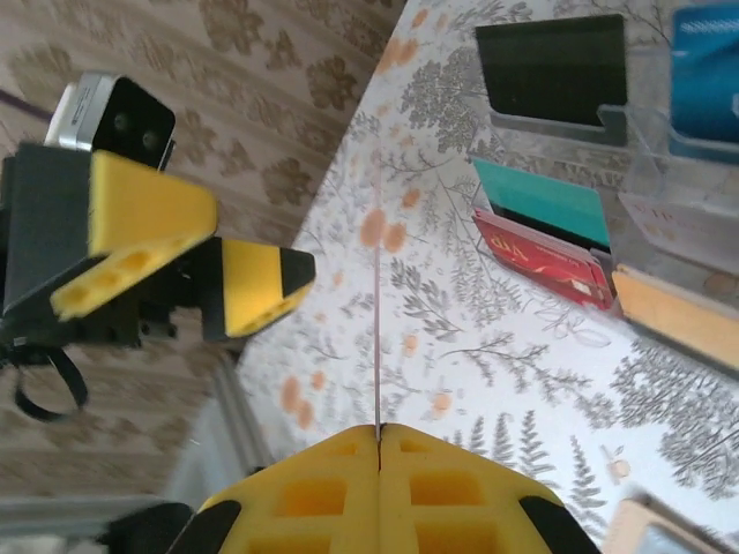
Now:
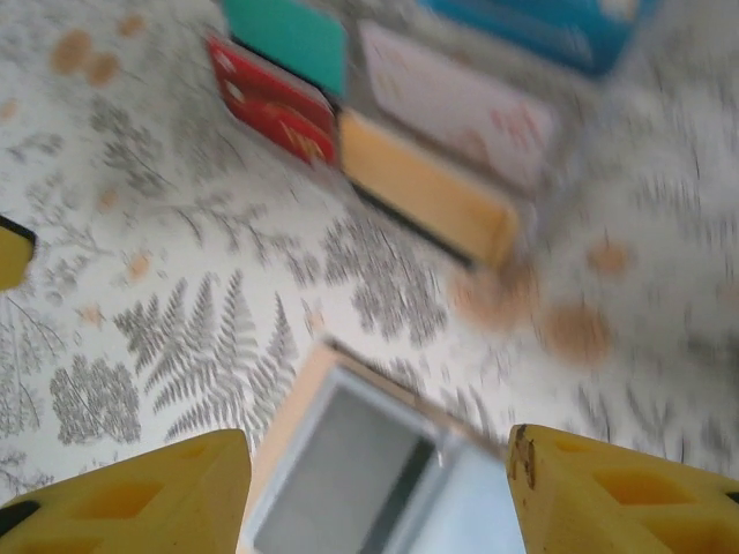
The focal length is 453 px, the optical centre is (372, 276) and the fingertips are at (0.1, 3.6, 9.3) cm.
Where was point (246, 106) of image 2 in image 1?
[516, 260]
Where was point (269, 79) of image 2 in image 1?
[534, 242]
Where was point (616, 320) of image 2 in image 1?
out of view
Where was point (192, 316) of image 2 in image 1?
[494, 455]
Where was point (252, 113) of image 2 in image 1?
[523, 266]
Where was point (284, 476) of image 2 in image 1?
out of view
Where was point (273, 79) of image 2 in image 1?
[538, 243]
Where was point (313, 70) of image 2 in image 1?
[575, 228]
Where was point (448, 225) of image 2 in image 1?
out of view
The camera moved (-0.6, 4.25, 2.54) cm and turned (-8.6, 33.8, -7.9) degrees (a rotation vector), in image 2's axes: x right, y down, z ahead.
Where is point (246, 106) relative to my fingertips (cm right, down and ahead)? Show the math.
Same point in image 1: (516, 260)
Lens distortion: small
Without the rotation = (516, 260) rotated by (8.6, -33.8, 7.9) degrees = (247, 191)
Disparity in y = 191 - 106 = 85 px
Pixels from centre = 191 - 276 = -85 px
Depth = (focal length * move down - pixels from centre * move ahead) / disparity = (453 * 4.25 - (-85) * 2.54) / 85 = (1925.25 - (-215.9)) / 85 = 2141.15 / 85 = 25.2 cm
Right of the camera = (x - centre x) * depth / focal length = (246 - 372) * 25.2 / 453 = -7.0 cm
Down from the camera = (y - centre y) * depth / focal length = (106 - 276) * 25.2 / 453 = -9.5 cm
From the fingertips = (right, down, depth) - fingertips = (-7.0, -9.5, 25.2) - (0.1, 3.6, 9.3) = (-7.1, -13.1, 15.9) cm
Between the fingers? no
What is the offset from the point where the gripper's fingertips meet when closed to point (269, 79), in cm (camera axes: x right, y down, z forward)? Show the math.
Same point in image 1: (534, 242)
Lens distortion: small
Without the rotation = (534, 242) rotated by (8.6, -33.8, 7.9) degrees = (267, 177)
Disparity in y = 177 - 79 = 98 px
Pixels from centre = 177 - 276 = -99 px
Depth = (focal length * move down - pixels from centre * move ahead) / disparity = (453 * 4.25 - (-99) * 2.54) / 98 = (1925.25 - (-251.46)) / 98 = 2176.71 / 98 = 22.2 cm
Right of the camera: about -5.1 cm
Down from the camera: about -9.8 cm
From the fingertips = (right, down, depth) - fingertips = (-5.1, -9.8, 22.2) - (0.1, 3.6, 9.3) = (-5.2, -13.4, 12.9) cm
Between the fingers? no
